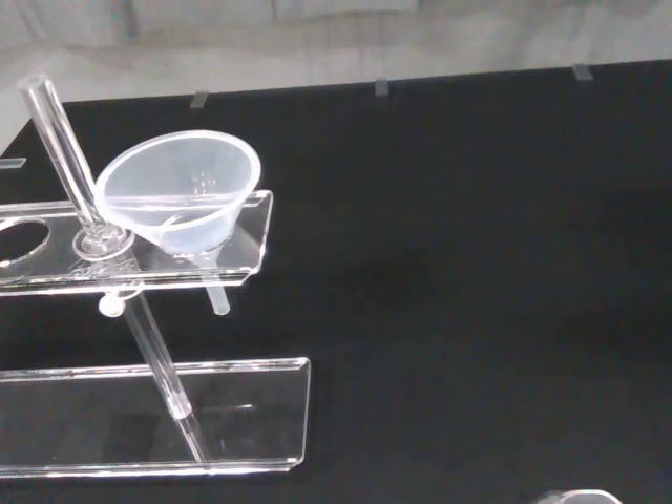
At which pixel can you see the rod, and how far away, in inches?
(65, 152), 13.5 in

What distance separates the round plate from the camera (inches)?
Not in the image

